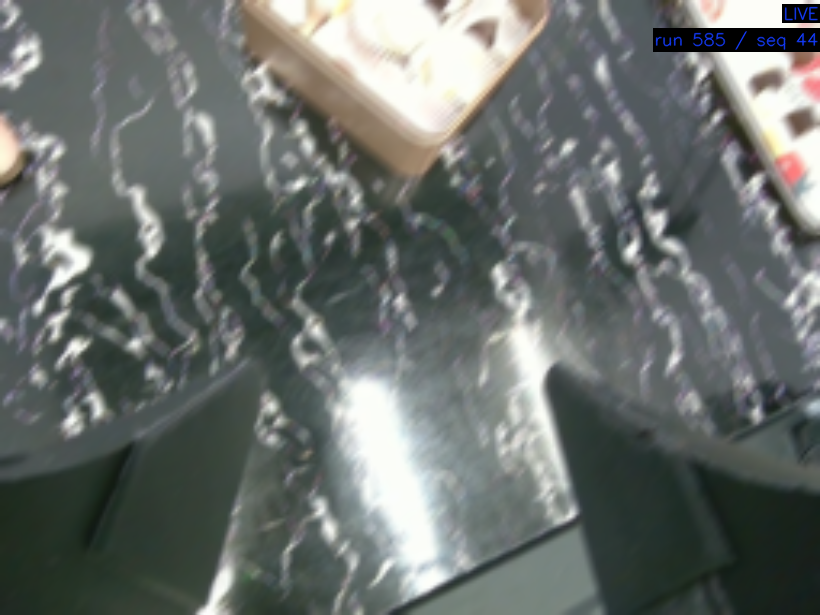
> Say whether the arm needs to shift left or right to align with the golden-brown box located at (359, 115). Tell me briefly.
Going by the photo, left.
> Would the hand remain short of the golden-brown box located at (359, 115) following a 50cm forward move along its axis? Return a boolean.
False
